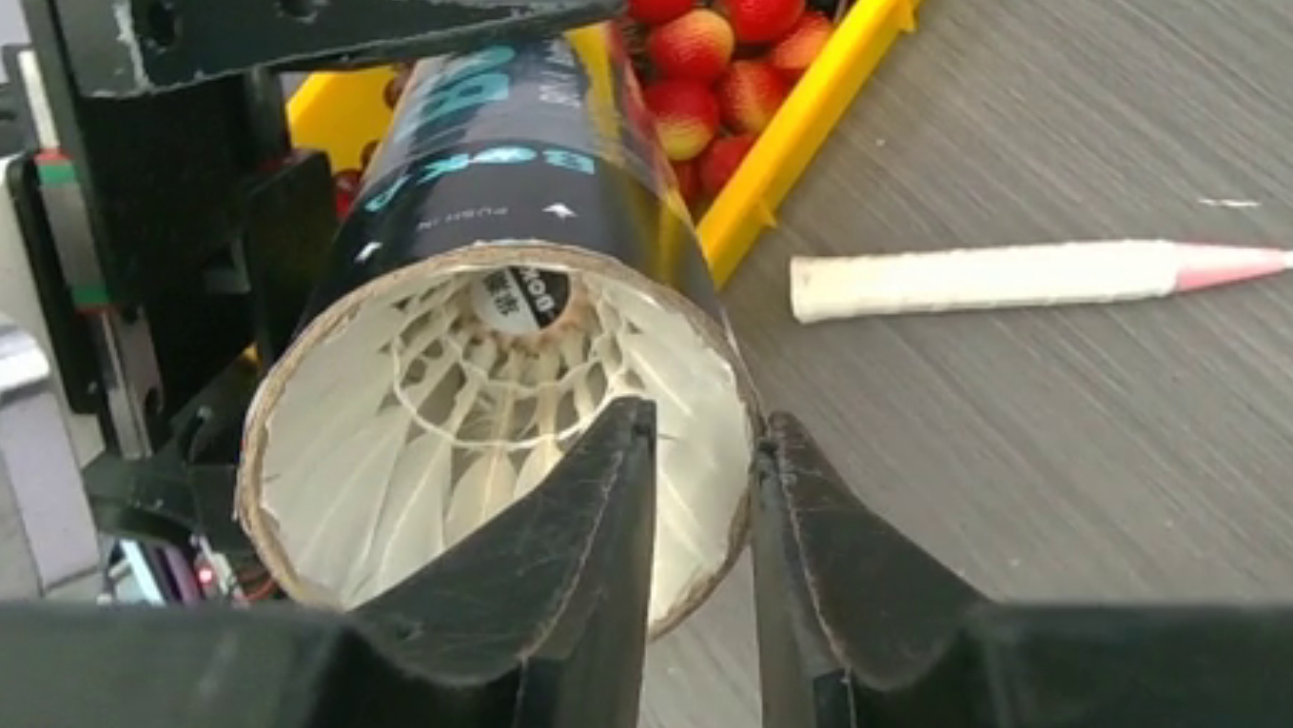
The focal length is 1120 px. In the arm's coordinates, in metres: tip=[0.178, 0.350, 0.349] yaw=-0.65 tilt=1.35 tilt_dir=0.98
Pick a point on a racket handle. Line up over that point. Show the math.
Racket handle: pixel (1086, 272)
Going straight down, the gripper lands at: (704, 446)
Gap right in the picture ≈ 0.081 m
Gap up in the picture ≈ 0.172 m
Picture right, in the arm's axes = (cos(yaw), sin(yaw)) = (cos(-0.65), sin(-0.65)) = (0.796, -0.605)
Picture up, in the arm's axes = (-sin(yaw), cos(yaw)) = (0.605, 0.796)
Move = gap right × picture right + gap up × picture up = 0.081 × (0.796, -0.605) + 0.172 × (0.605, 0.796) = (0.169, 0.088) m
Goal = tip + move = (0.178, 0.350) + (0.169, 0.088) = (0.347, 0.438) m
Length of the move = √(0.169² + 0.088²) = 0.191 m
Lined up already (within 0.02 m)? 0.191 ≥ 0.02, so no
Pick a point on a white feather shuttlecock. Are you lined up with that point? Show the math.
White feather shuttlecock: pixel (412, 415)
Going straight down, the gripper lands at: (704, 446)
Gap right in the picture ≈ -0.045 m
Gap up in the picture ≈ 0.008 m
Picture right, in the arm's axes = (cos(yaw), sin(yaw)) = (cos(-0.65), sin(-0.65)) = (0.796, -0.605)
Picture up, in the arm's axes = (-sin(yaw), cos(yaw)) = (0.605, 0.796)
Move = gap right × picture right + gap up × picture up = -0.045 × (0.796, -0.605) + 0.008 × (0.605, 0.796) = (-0.031, 0.034) m
Goal = tip + move = (0.178, 0.350) + (-0.031, 0.034) = (0.147, 0.384) m
Length of the move = √((-0.031)² + 0.034²) = 0.046 m
Lined up (within 0.02 m)? 0.046 ≥ 0.02, so no
